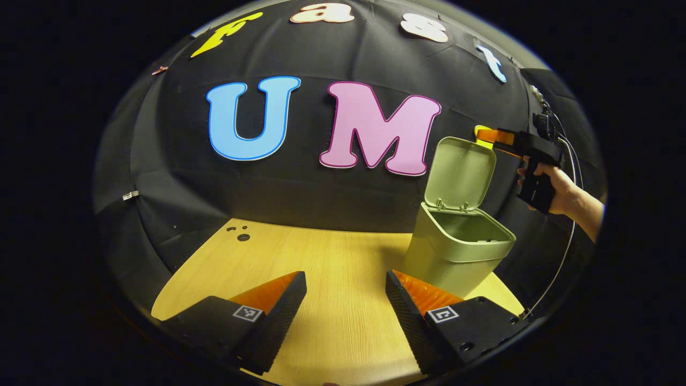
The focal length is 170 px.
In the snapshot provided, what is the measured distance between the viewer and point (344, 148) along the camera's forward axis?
1.577ft

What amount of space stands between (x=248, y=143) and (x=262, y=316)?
52.4 cm

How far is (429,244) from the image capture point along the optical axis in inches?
11.77

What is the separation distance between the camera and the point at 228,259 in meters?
0.449

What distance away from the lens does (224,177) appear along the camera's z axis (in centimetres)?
51.8

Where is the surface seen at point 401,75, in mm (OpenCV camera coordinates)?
(170, -407, 359)

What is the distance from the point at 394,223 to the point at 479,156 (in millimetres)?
430

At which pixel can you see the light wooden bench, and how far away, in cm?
[321,252], 57.1 cm

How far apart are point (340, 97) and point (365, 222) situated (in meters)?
0.498

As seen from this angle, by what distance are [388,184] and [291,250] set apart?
426mm

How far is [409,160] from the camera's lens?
1.646ft

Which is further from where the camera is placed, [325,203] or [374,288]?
[325,203]

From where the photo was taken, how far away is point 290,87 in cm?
36.7

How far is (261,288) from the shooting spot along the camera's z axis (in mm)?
103

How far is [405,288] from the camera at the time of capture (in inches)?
4.33

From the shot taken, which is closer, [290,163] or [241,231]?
[290,163]

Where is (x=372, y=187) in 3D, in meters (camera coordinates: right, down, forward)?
(0.097, -0.039, 0.564)

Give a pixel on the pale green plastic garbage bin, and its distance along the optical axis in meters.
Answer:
(455,252), 0.226 meters

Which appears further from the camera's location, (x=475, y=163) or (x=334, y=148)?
(x=334, y=148)
